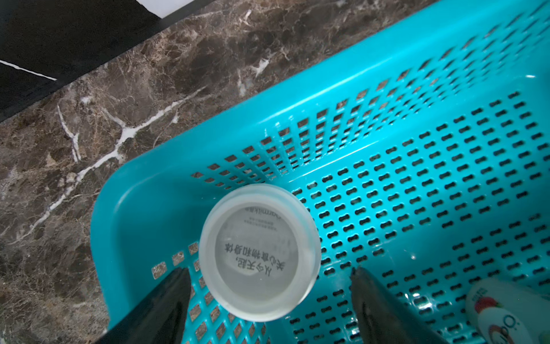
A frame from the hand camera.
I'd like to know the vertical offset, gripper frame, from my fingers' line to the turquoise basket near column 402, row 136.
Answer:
From the hand camera's perspective, the turquoise basket is offset from the gripper centerline by 33 mm up.
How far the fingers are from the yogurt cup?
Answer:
From the fingertips, the distance to the yogurt cup comes to 19 mm.
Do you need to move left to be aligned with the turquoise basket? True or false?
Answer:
false
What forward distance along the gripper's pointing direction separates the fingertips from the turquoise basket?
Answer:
For the fingertips to be even with the turquoise basket, the arm must advance 101 mm.
